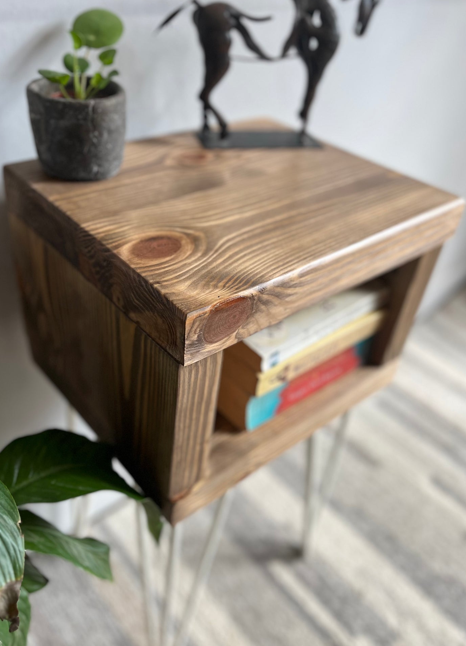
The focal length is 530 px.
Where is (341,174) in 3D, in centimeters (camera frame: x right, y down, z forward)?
(14, -19, 66)

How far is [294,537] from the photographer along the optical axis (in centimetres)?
118

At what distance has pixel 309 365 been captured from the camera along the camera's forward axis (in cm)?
65

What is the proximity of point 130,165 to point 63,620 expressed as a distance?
87 cm

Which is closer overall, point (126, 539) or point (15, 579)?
point (15, 579)

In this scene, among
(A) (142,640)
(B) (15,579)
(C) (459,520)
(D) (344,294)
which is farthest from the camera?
(C) (459,520)

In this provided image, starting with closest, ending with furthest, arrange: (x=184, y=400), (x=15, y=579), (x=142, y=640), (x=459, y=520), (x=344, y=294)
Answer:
1. (x=15, y=579)
2. (x=184, y=400)
3. (x=344, y=294)
4. (x=142, y=640)
5. (x=459, y=520)

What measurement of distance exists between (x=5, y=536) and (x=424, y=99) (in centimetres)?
131

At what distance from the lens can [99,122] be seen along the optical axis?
1.74 feet

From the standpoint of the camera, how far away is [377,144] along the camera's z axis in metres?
1.25

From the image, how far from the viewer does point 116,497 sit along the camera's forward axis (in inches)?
47.2

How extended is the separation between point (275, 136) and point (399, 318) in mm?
312

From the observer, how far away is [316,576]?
1118 millimetres

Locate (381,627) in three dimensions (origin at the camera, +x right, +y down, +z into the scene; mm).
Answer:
(291, 599, 1036)

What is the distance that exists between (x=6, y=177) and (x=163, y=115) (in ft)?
0.94

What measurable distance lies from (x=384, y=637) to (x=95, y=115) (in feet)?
3.44

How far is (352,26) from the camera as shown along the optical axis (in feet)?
3.24

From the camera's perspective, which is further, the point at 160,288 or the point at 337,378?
the point at 337,378

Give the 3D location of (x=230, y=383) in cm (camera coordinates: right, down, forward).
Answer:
(0, 7, 63)

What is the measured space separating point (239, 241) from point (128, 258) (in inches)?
4.3

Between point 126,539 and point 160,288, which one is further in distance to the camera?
point 126,539

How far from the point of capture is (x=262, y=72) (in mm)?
886

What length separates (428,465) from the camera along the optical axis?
1.38m
